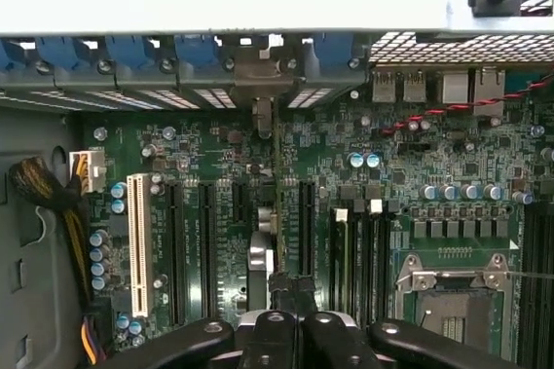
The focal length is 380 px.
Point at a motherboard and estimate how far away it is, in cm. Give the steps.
Pixel: (403, 220)
Edge pixels: (89, 209), (526, 220)
Size in pixels = sqrt((526 - 89)^2 + (220 - 209)^2) = 437 px
Physical size: about 27.7 cm
Depth = focal length * physical size / size in pixels = 380 * 27.7 / 437 = 24.1 cm
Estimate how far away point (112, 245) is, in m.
0.24
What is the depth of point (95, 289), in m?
0.24
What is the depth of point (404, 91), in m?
0.22
